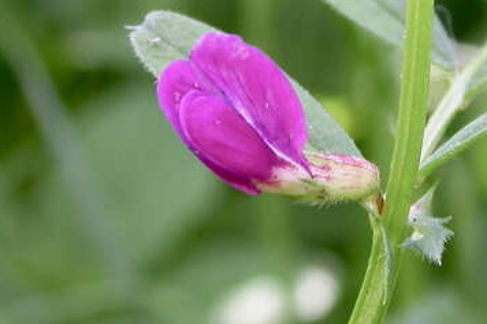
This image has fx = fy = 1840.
(1) Estimate the camera's range to the magenta petal at (256, 92).
[A] 11.6 cm
[B] 6.1 cm
Solution: A
(2) What gripper opening do I need for the pointed leaflet at (179, 44)?
Solution: 0.5 cm
(3) Can you estimate how far the pointed leaflet at (179, 44) is from the magenta petal at (256, 92)?
Solution: 1.9 cm
